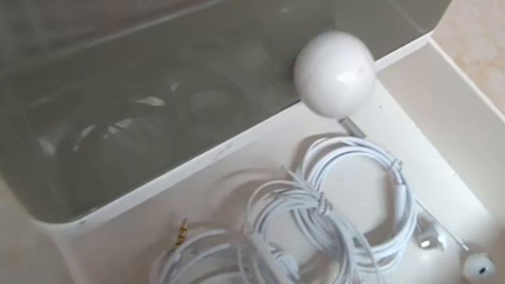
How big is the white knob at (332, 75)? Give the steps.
True size ≈ 2.7 cm
Edges: (304, 101), (366, 47)
Size in pixels = √((366 − 304)² + (101 − 47)²) = 82 px
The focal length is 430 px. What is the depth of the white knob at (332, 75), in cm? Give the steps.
Depth = focal length × true size / size in pixels = 430 × 2.7 / 82 = 14.2 cm
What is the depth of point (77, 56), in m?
0.088
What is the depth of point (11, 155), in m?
0.100
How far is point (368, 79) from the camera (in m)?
0.144
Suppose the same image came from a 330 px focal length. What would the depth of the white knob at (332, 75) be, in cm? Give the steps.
Depth = focal length × true size / size in pixels = 330 × 2.7 / 82 = 10.9 cm
